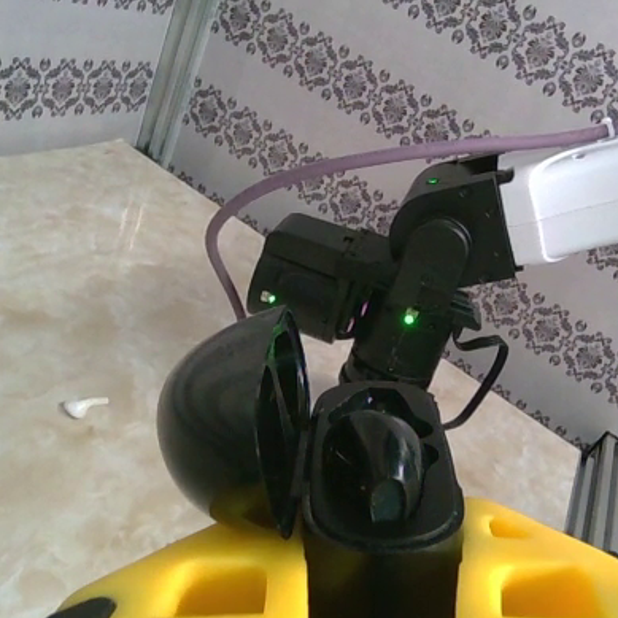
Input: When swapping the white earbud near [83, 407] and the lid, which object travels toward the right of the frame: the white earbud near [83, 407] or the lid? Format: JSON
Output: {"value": "the white earbud"}
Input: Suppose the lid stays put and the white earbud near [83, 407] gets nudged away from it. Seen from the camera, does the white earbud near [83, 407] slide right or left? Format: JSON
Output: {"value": "left"}
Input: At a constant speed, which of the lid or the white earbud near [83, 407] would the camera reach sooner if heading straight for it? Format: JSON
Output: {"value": "the lid"}
